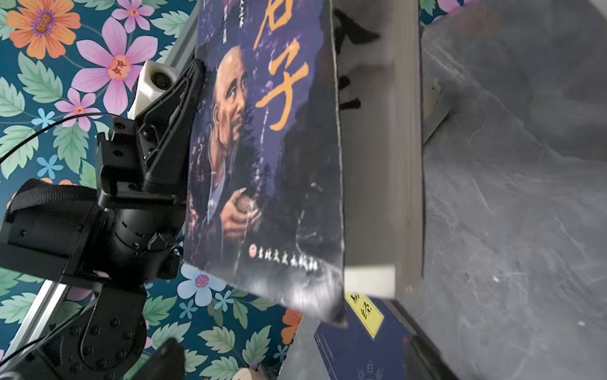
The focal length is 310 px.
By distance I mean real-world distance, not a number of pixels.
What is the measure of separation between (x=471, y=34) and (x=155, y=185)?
1.709 feet

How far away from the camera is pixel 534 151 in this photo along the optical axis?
1.071 feet

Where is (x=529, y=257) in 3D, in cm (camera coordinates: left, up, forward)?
(-20.2, -5.6, 29.1)

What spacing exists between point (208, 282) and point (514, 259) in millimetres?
483

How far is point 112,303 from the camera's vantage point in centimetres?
24.4

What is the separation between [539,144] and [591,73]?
7.7 cm

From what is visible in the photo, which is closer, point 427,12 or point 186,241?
point 186,241

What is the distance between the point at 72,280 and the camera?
9.69 inches

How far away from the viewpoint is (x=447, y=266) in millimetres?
355

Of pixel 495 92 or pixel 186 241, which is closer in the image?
pixel 186 241

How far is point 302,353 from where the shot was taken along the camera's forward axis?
1.725 feet

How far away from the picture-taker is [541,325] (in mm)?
265

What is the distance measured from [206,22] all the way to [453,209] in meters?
0.327

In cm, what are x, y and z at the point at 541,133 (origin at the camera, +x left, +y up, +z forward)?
(-24.4, 5.6, 32.9)

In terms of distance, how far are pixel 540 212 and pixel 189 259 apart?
309 millimetres

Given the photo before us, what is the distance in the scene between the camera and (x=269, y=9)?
0.431 feet

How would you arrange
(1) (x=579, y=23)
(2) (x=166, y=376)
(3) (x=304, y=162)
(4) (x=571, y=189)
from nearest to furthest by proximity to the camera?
(2) (x=166, y=376), (3) (x=304, y=162), (4) (x=571, y=189), (1) (x=579, y=23)

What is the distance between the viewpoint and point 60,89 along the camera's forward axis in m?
0.474

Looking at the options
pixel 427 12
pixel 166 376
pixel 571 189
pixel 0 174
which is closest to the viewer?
pixel 166 376

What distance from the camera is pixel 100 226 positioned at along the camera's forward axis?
262mm

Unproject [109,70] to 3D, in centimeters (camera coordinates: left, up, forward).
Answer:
(32.5, 18.7, 49.5)

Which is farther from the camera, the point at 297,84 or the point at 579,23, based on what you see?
the point at 579,23

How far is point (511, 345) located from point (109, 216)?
358 millimetres
